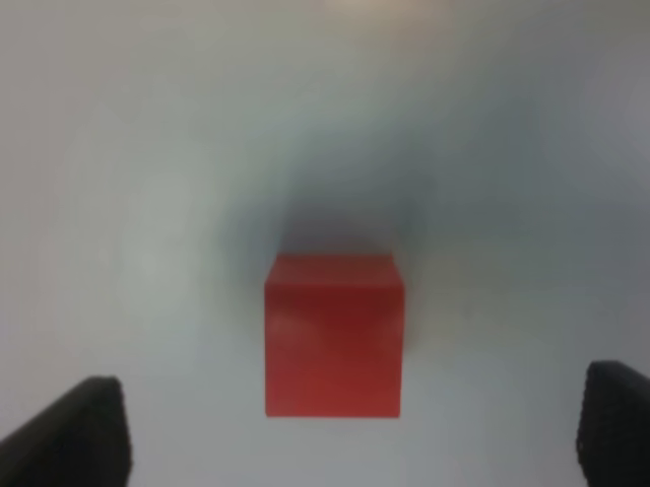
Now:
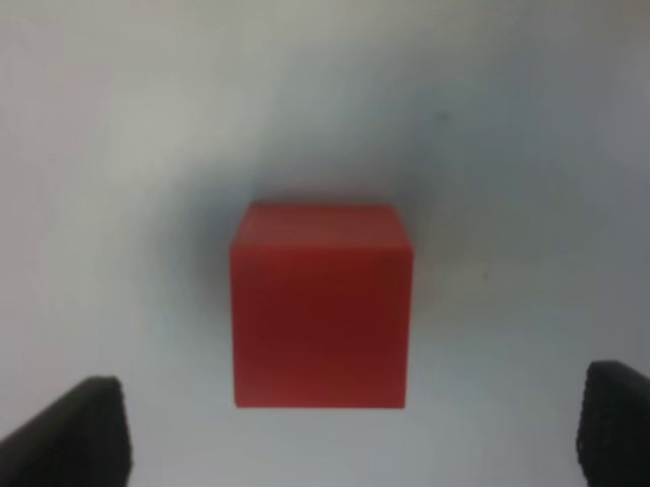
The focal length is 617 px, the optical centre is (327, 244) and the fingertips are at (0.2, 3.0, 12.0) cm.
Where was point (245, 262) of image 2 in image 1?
[275, 297]
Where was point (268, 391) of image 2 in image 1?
[292, 402]
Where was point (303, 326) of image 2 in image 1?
[319, 348]
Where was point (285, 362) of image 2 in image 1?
[305, 379]
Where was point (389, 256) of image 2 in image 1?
[387, 293]
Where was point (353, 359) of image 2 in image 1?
[358, 375]
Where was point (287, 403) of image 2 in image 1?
[306, 412]
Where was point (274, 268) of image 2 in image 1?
[298, 302]
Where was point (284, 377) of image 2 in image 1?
[304, 391]
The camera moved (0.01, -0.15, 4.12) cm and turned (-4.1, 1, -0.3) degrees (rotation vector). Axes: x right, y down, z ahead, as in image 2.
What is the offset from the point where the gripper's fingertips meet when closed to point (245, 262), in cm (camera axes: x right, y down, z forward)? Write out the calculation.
Match in image 1: (275, 297)
Lens distortion: small
Corrected for the turn = (275, 297) rotated by (4.1, -1, 0.3) degrees = (264, 252)
Parallax in x = 264 − 245 = 19 px
Pixels from centre = 264 − 327 = -63 px
Depth = (focal length × move right − pixels from centre × move ahead) ÷ parallax = (617 × 0.01 − (-63) × 4.12) ÷ 19 = (6.17 − (-259.56)) ÷ 19 = 265.73 ÷ 19 = 14.0 cm
Right of the camera = (x − centre x) × depth ÷ focal length = (245 − 327) × 14.0 ÷ 617 = -1.9 cm
Down from the camera = (y − centre y) × depth ÷ focal length = (262 − 244) × 14.0 ÷ 617 = 0.4 cm
Offset = (right, down, depth) − fingertips = (-1.9, 0.4, 14.0) − (0.2, 3.0, 12.0) = (-2.1, -2.6, 2.0) cm
Is that point where the fingertips would close? no
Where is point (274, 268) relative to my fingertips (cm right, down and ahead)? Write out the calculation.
Match in image 1: (298, 302)
Lens distortion: small
Corrected for the turn = (298, 302) rotated by (4.1, -1, 0.3) degrees = (287, 258)
Parallax in x = 287 − 274 = 13 px
Pixels from centre = 287 − 327 = -40 px
Depth = (focal length × move right − pixels from centre × move ahead) ÷ parallax = (617 × 0.01 − (-40) × 4.12) ÷ 13 = (6.17 − (-164.8)) ÷ 13 = 170.97 ÷ 13 = 13.2 cm
Right of the camera = (x − centre x) × depth ÷ focal length = (274 − 327) × 13.2 ÷ 617 = -1.1 cm
Down from the camera = (y − centre y) × depth ÷ focal length = (268 − 244) × 13.2 ÷ 617 = 0.5 cm
Offset = (right, down, depth) − fingertips = (-1.1, 0.5, 13.2) − (0.2, 3.0, 12.0) = (-1.3, -2.5, 1.2) cm
Is that point where the fingertips would close? no
